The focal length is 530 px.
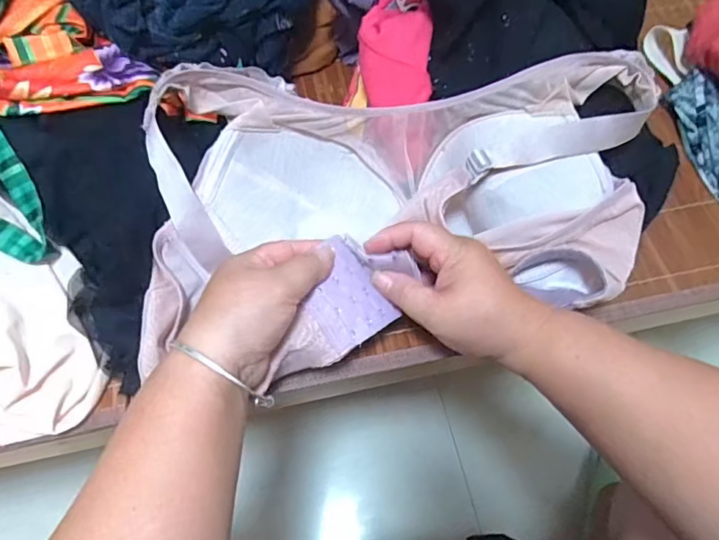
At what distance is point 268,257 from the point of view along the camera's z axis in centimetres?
35.5

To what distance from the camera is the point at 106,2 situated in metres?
0.387

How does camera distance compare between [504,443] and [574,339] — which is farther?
[504,443]

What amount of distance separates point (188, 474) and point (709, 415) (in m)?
0.282

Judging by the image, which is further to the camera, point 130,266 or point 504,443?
point 504,443

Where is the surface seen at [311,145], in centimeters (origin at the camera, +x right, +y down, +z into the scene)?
(-3.9, -10.1, 43.1)

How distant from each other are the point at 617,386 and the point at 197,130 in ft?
1.170

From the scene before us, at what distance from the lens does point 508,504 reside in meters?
0.775

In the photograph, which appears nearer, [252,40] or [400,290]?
[400,290]

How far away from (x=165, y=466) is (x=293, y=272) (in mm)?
132

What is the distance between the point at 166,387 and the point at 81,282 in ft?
0.468

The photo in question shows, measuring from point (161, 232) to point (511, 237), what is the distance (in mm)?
258

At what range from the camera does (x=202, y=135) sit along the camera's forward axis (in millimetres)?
430

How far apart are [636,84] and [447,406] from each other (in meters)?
0.525

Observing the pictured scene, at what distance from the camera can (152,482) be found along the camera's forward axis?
0.268 metres

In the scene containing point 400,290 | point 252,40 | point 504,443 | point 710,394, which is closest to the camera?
point 710,394

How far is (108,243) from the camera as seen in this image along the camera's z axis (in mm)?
378

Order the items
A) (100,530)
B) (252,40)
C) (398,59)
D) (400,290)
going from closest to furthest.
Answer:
1. (100,530)
2. (400,290)
3. (398,59)
4. (252,40)

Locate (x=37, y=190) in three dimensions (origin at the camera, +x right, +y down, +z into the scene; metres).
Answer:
(-0.225, -0.056, 0.370)

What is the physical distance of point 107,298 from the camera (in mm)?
383

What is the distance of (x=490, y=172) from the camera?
0.393 metres

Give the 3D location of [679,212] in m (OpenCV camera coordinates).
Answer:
(0.280, -0.050, 0.464)

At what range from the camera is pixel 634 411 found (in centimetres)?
30.2
